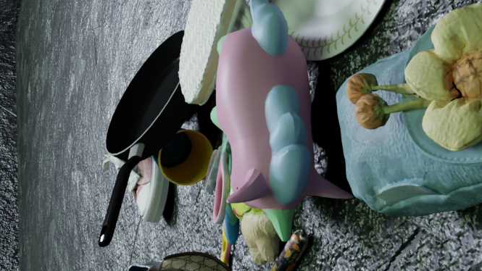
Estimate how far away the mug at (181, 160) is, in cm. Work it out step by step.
Edge pixels: (156, 156), (211, 155)
Actual size parallel to the image plane ≈ 7.9 cm
Apparent size = √((211 − 156)² + (156 − 155)²) = 55 px
Focal length ≈ 670 px
Distance = focal length × actual size / apparent size = 670 × 7.9 / 55 = 96.2 cm
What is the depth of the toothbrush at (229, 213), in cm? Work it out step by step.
Edge pixels: (230, 147), (230, 244)
Actual size parallel to the image plane ≈ 12.2 cm
Apparent size = 244 − 147 = 97 px
Distance = focal length × actual size / apparent size = 670 × 12.2 / 97 = 84.3 cm
